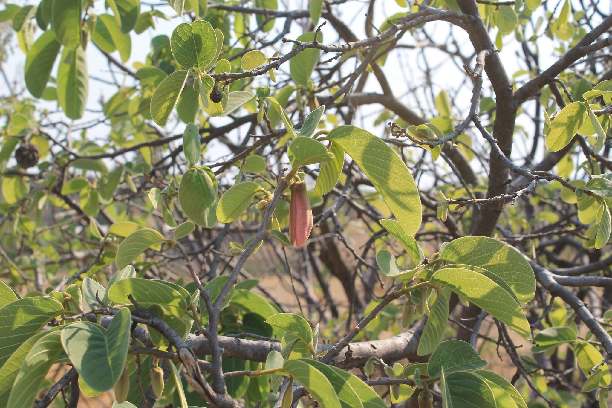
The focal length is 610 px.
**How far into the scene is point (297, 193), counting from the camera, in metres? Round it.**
About 0.41 metres

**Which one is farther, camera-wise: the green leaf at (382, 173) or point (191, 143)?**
Point (191, 143)

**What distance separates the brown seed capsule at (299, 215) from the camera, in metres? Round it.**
About 0.41 metres

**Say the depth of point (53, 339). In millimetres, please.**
About 326 millimetres

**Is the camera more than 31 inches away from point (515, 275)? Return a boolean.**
False

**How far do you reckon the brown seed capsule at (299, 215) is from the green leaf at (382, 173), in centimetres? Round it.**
About 6 centimetres

